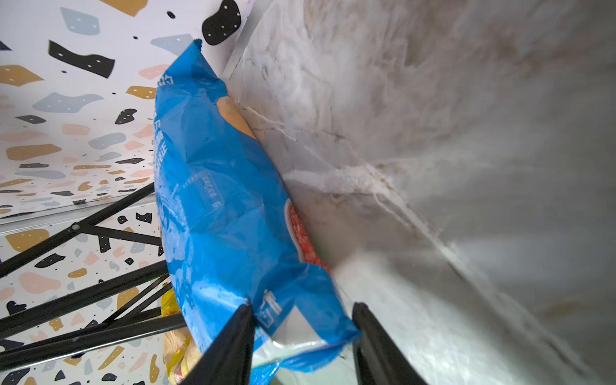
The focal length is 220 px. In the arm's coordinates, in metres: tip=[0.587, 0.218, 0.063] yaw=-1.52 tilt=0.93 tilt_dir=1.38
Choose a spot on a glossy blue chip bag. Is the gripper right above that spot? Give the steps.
Glossy blue chip bag: at (216, 200)
Where the gripper would land: (304, 314)
Error right in the picture ≈ -0.051 m
Error up in the picture ≈ 0.040 m
Picture right, in the arm's axes = (cos(yaw), sin(yaw)) = (cos(-1.52), sin(-1.52)) = (0.051, -0.999)
Picture up, in the arm's axes = (-sin(yaw), cos(yaw)) = (0.999, 0.051)
Move = error right × picture right + error up × picture up = -0.051 × (0.051, -0.999) + 0.040 × (0.999, 0.051) = (0.037, 0.053) m
New position = tip + move = (0.587, 0.218) + (0.037, 0.053) = (0.624, 0.271) m
Length of the move = √(0.037² + 0.053²) = 0.065 m
Lined up (within 0.02 m)? 0.065 ≥ 0.02, so no
